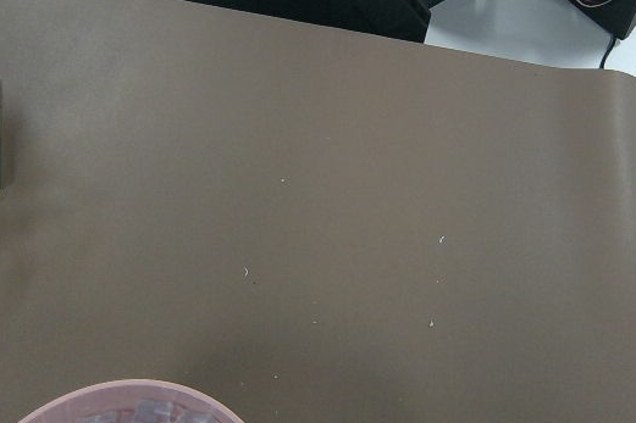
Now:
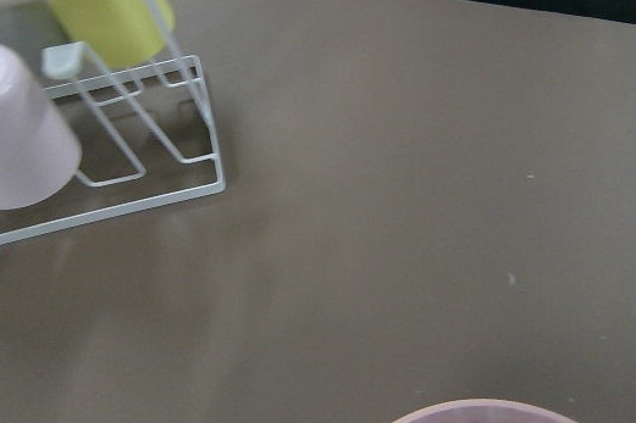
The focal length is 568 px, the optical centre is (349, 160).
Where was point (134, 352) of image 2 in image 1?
out of view
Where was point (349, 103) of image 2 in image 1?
[132, 109]
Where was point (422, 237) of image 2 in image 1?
[176, 235]
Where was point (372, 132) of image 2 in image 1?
[148, 138]
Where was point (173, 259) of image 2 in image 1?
out of view
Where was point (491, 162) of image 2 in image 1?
[251, 168]
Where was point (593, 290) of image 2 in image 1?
[318, 284]
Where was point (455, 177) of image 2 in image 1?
[216, 181]
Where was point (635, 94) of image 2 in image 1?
[393, 107]
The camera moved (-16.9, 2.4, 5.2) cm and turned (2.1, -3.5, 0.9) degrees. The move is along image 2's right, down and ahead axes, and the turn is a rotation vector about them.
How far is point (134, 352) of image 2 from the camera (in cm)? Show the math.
Match in image 1: out of view, so can't triangulate
Depth by eye ≈ 38.8 cm
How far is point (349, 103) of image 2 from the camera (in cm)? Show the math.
Match in image 1: (132, 109)
Lens distortion: small
Corrected for the turn = (132, 109) rotated by (-2.1, 3.5, -0.9) degrees = (171, 134)
Shift in x = 171 - 349 = -178 px
Pixels from centre = 171 - 349 = -178 px
Depth = (focal length * move right - pixels from centre * move ahead) / shift = (568 * (-16.9) - (-178) * 5.2) / (-178) = (-9599.2 - (-925.6)) / (-178) = -8673.6 / (-178) = 48.7 cm
